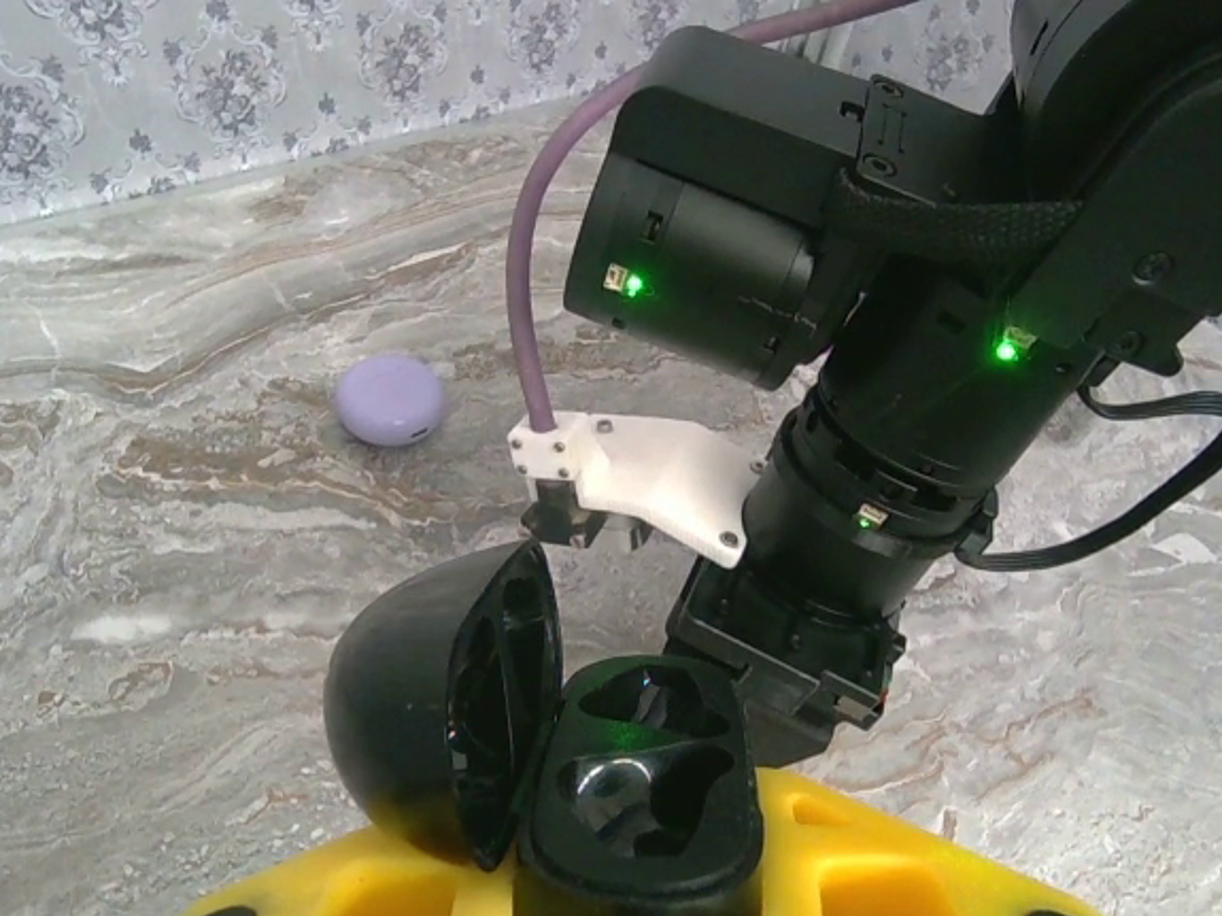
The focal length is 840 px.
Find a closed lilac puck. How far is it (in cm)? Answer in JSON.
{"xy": [387, 400], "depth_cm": 38.3}
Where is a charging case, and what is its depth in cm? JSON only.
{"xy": [636, 893], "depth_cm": 5.9}
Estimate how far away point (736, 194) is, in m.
0.18
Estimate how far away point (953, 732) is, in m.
0.35
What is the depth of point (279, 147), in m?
0.53
